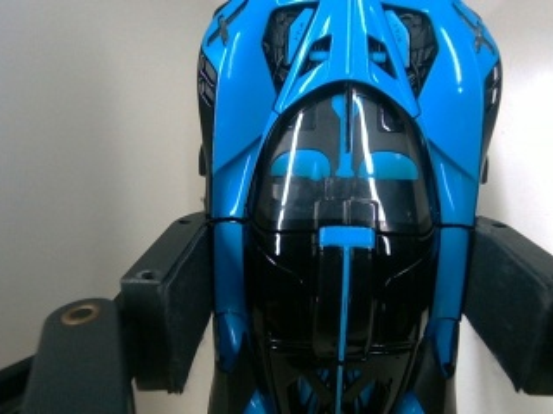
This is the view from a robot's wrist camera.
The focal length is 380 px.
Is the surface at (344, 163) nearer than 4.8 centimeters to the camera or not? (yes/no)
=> No.
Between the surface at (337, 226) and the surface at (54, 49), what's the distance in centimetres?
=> 23.3 centimeters.
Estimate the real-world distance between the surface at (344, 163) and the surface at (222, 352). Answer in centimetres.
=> 5.2 centimeters.
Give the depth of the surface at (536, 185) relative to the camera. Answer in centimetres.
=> 16.2 centimeters.
